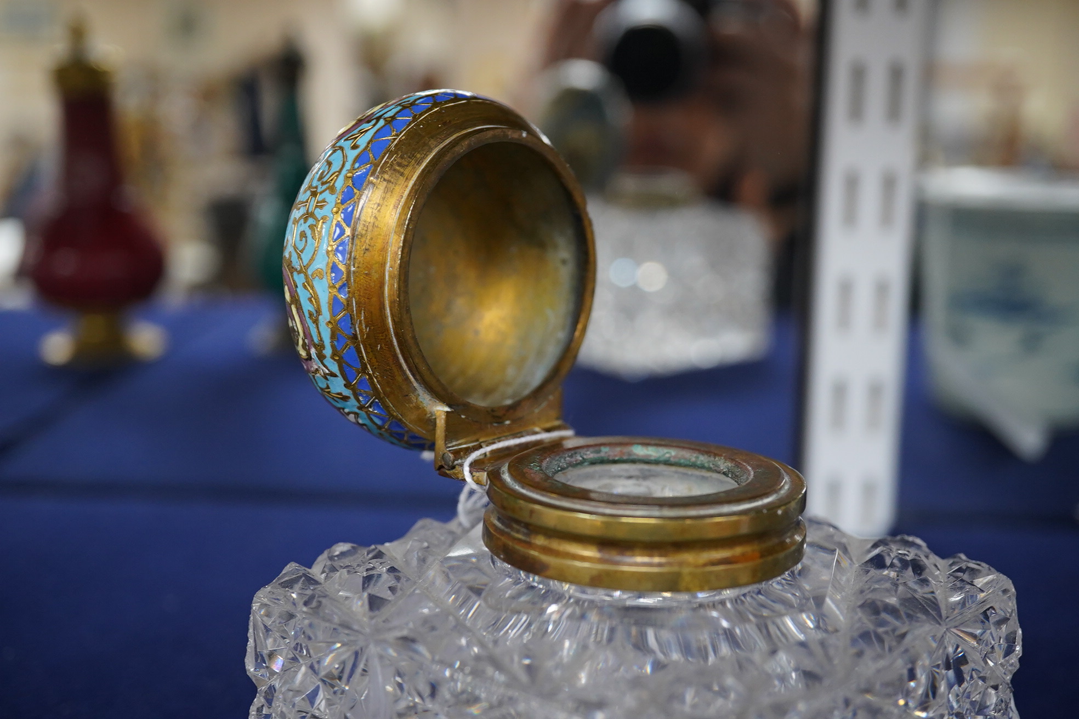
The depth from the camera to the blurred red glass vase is 90.7 cm.
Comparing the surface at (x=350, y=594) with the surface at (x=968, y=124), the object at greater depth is the surface at (x=968, y=124).
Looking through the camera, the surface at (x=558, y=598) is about 38.5 cm away.
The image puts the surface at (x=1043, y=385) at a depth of 77.0 cm.
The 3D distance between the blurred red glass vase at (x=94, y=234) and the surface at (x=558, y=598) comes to 60.0 cm.
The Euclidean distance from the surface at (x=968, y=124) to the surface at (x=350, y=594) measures 103.6 cm.
